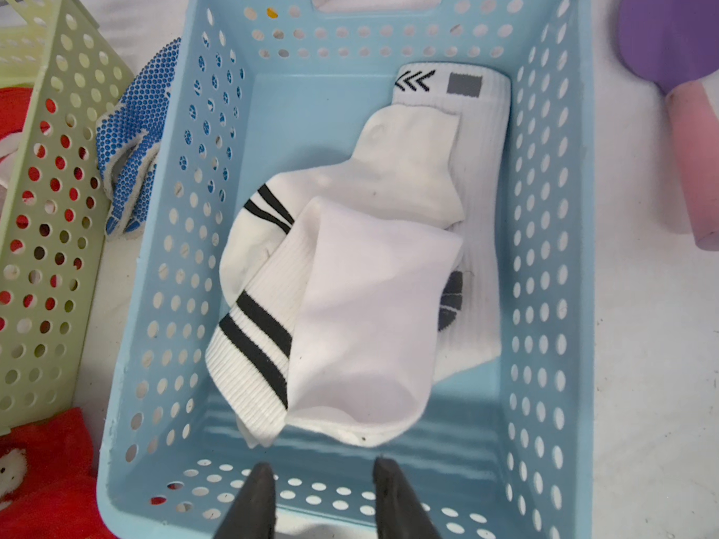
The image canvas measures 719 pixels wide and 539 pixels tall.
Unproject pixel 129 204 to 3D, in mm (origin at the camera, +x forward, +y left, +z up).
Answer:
(253, 176, 46)

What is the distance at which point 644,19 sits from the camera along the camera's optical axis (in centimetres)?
26.6

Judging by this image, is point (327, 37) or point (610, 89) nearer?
point (327, 37)

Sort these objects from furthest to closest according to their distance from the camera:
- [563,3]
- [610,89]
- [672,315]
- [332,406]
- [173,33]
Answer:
[173,33] → [610,89] → [672,315] → [563,3] → [332,406]

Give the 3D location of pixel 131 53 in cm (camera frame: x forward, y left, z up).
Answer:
(30.1, 20.5, 18.0)

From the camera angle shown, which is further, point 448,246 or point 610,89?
point 610,89

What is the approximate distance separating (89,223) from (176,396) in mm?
150

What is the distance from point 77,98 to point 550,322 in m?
0.325

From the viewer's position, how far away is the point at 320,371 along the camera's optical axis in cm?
18.5

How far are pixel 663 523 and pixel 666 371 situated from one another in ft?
0.257

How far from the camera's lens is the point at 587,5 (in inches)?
7.31

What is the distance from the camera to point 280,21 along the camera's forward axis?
233mm

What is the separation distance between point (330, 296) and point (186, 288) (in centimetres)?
8.9

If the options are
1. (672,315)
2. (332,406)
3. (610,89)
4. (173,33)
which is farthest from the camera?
(173,33)

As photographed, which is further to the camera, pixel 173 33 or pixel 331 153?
pixel 173 33

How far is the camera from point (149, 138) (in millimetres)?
265

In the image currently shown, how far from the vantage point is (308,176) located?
0.730 ft

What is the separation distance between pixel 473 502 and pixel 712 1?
1.106 ft

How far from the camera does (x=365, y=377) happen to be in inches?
6.68

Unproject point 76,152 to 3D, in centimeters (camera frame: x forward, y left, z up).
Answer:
(23.3, 20.2, 7.8)

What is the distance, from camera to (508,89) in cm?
25.6

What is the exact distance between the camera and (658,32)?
26.6cm

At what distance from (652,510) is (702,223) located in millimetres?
152
